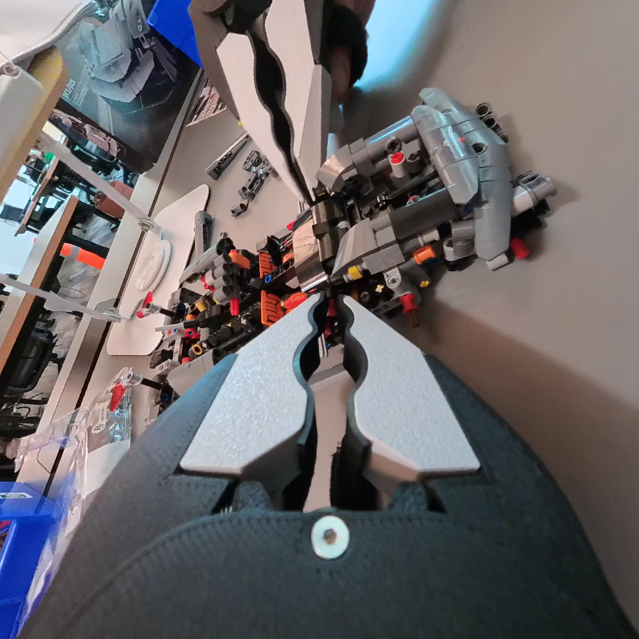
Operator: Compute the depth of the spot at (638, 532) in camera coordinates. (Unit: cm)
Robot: About 8.5 cm
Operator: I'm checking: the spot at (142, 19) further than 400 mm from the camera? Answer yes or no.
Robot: Yes
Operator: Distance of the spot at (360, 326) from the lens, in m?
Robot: About 0.107 m
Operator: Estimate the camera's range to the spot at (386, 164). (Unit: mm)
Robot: About 153 mm
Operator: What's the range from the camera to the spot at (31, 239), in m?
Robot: About 5.187 m
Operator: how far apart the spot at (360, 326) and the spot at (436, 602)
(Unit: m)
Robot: About 0.076 m
